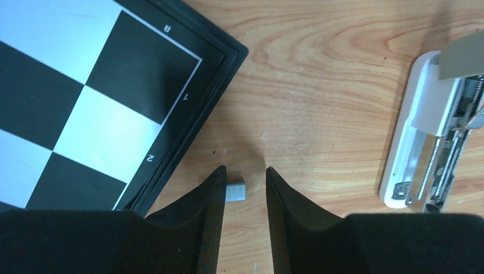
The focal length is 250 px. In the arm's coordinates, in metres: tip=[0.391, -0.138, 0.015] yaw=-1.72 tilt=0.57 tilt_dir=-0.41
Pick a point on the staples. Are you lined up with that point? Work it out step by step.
Staples: pixel (236, 191)
Spot straight below the gripper: (244, 166)
Gap right in the image ~ -0.006 m
Gap up in the image ~ -0.014 m
Image right, in the arm's axes = (cos(yaw), sin(yaw)) = (cos(-1.72), sin(-1.72)) = (-0.149, -0.989)
Image up, in the arm's axes = (-sin(yaw), cos(yaw)) = (0.989, -0.149)
Move = gap right * image right + gap up * image up = -0.006 * (-0.149, -0.989) + (-0.014) * (0.989, -0.149) = (-0.013, 0.008) m
Goal = tip + move = (0.391, -0.138) + (-0.013, 0.008) = (0.378, -0.130) m
Length of the move = sqrt((-0.013)**2 + 0.008**2) = 0.015 m
Lined up (within 0.02 m)? 0.015 < 0.02, so yes
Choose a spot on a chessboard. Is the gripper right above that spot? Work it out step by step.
Chessboard: pixel (68, 103)
Spot straight below the gripper: (244, 166)
Gap right in the image ~ -0.081 m
Gap up in the image ~ 0.046 m
Image right, in the arm's axes = (cos(yaw), sin(yaw)) = (cos(-1.72), sin(-1.72)) = (-0.149, -0.989)
Image up, in the arm's axes = (-sin(yaw), cos(yaw)) = (0.989, -0.149)
Move = gap right * image right + gap up * image up = -0.081 * (-0.149, -0.989) + 0.046 * (0.989, -0.149) = (0.058, 0.073) m
Goal = tip + move = (0.391, -0.138) + (0.058, 0.073) = (0.449, -0.065) m
Length of the move = sqrt(0.058**2 + 0.073**2) = 0.093 m
Lined up (within 0.02 m)? 0.093 >= 0.02, so no
